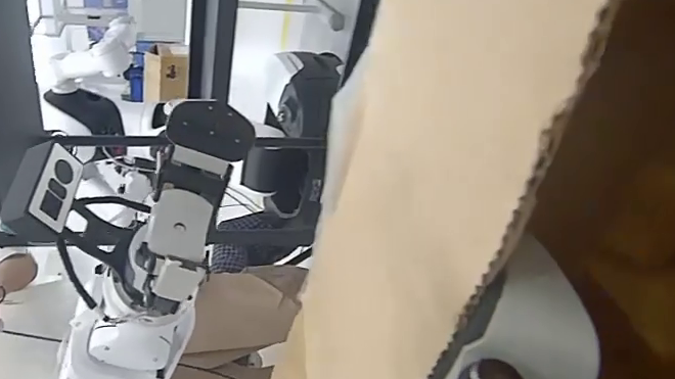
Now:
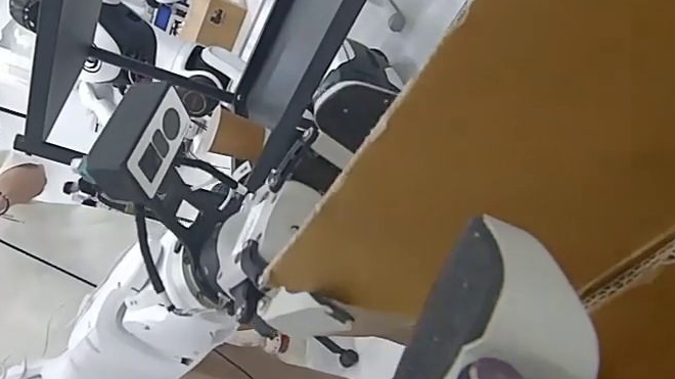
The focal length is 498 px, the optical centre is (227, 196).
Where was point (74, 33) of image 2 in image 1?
[13, 128]
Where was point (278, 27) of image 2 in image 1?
[199, 62]
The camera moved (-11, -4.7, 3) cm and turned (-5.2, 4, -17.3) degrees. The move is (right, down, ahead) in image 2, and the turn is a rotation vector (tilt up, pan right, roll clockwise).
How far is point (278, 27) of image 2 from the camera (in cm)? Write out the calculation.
Match in image 1: (199, 62)
Lens distortion: small
Without the rotation = (199, 62) rotated by (5.2, -4, 17.3) degrees = (213, 5)
Shift in x = 213 - 278 = -65 px
Pixels from centre = 213 - 227 = -14 px
Depth = (focal length × move right - pixels from centre × move ahead) / shift = (498 × (-11) - (-14) × 3) / (-65) = (-5478 - (-42)) / (-65) = -5436 / (-65) = 83.6 cm
